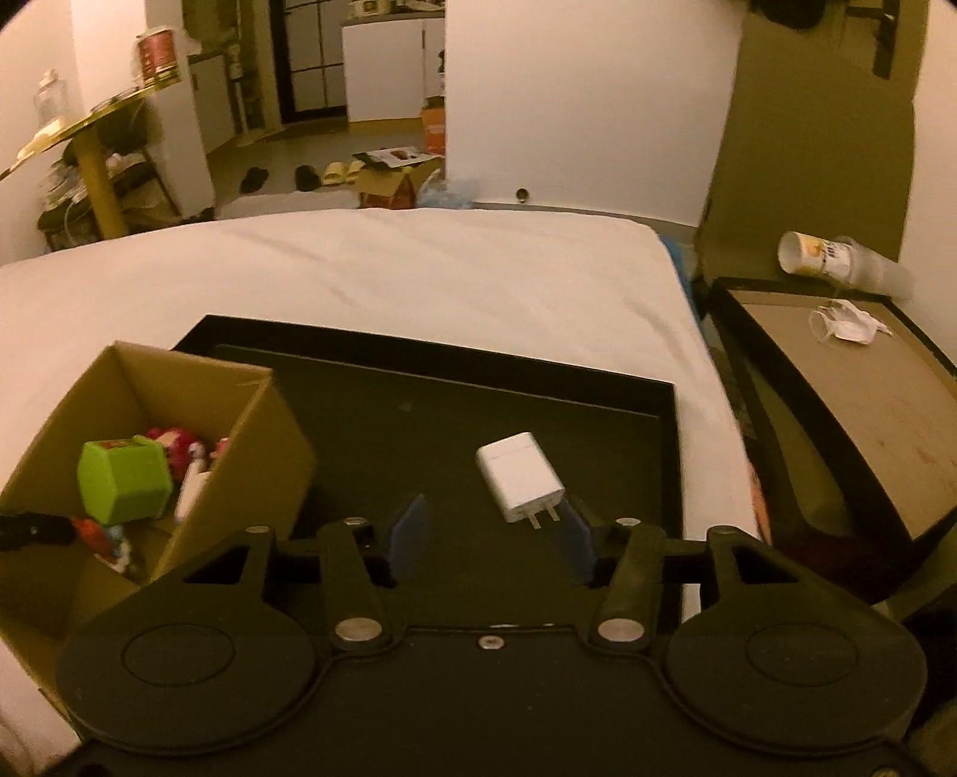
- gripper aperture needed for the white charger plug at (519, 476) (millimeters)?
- ~40 millimeters
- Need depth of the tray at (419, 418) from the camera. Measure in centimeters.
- ~32.2 centimeters
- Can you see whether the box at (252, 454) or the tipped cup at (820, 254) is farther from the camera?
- the tipped cup
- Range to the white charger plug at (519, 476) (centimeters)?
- ~26.8 centimeters
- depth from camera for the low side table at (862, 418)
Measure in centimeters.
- ~35.1 centimeters
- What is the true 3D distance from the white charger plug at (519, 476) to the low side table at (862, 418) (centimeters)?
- ~38.4 centimeters
